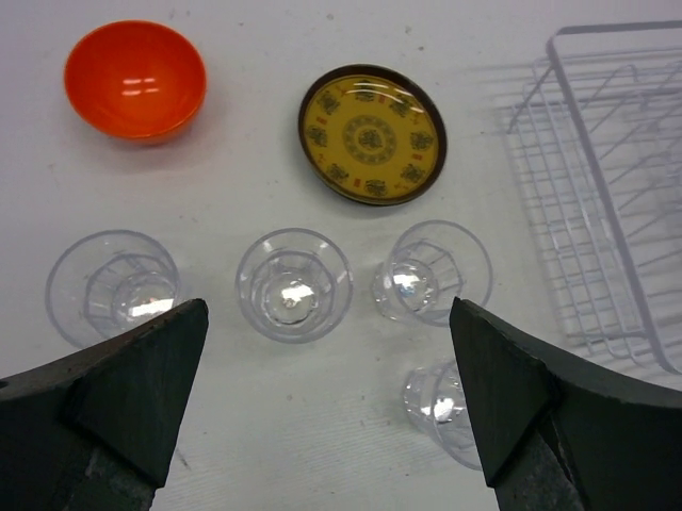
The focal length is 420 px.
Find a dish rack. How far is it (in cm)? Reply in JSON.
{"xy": [595, 122], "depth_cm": 48.9}
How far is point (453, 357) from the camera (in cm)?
39.2
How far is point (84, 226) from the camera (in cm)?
36.2
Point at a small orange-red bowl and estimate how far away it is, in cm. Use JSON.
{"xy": [133, 73], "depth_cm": 36.9}
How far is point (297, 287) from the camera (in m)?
0.38
